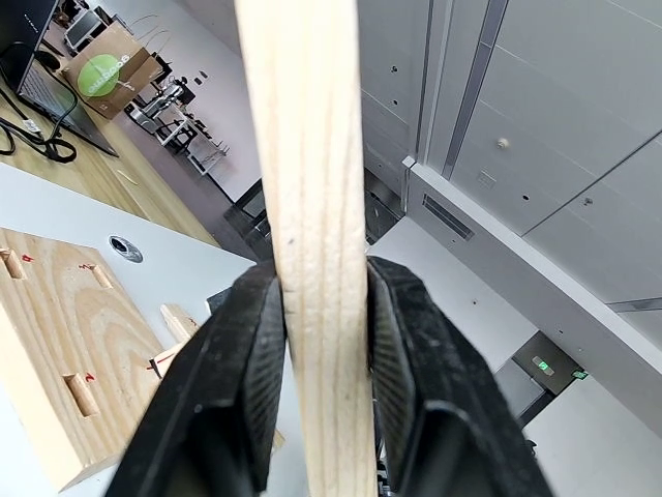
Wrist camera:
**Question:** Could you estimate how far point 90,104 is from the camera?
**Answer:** 1037 mm

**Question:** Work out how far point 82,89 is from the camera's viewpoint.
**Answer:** 1029 mm

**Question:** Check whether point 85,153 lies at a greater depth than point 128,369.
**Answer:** Yes

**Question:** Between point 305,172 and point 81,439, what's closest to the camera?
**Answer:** Point 305,172

